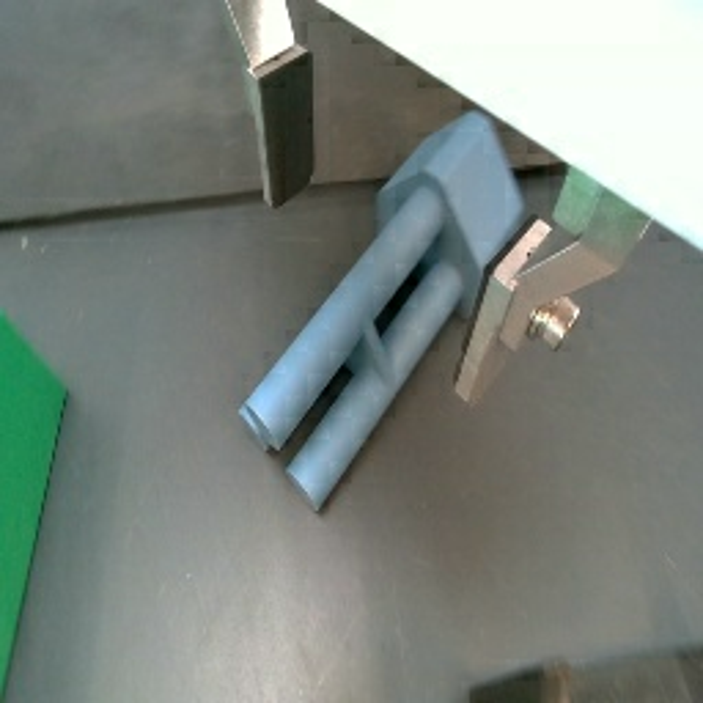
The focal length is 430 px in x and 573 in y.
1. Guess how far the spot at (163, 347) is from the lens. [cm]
22.8 cm
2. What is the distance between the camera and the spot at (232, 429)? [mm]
207 mm
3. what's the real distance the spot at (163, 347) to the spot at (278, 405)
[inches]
3.9 in
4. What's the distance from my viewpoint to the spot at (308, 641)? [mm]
168 mm
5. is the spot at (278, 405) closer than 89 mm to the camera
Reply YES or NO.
NO
